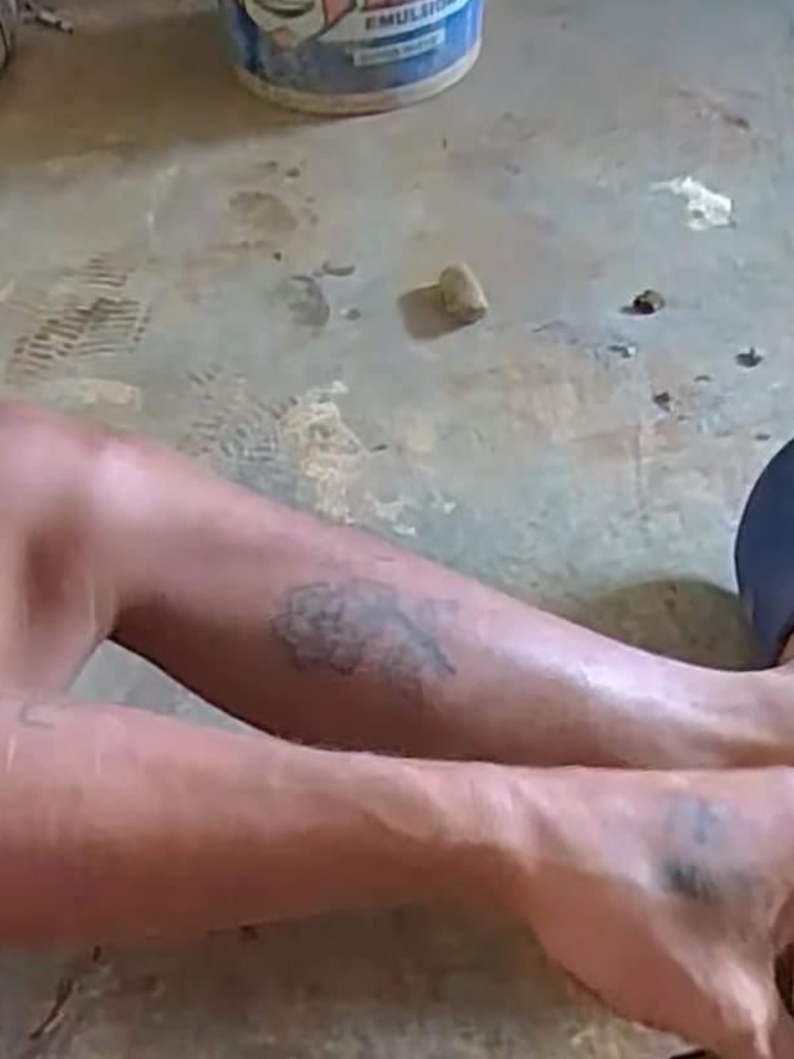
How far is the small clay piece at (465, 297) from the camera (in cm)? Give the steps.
Edges: (450, 265), (472, 323)
Actual size ≈ 5.1 cm
Apparent size = √((472 - 450)² + (323 - 265)²) = 62 px
Focal length ≈ 1020 px
Distance = focal length × actual size / apparent size = 1020 × 5.1 / 62 = 83.9 cm
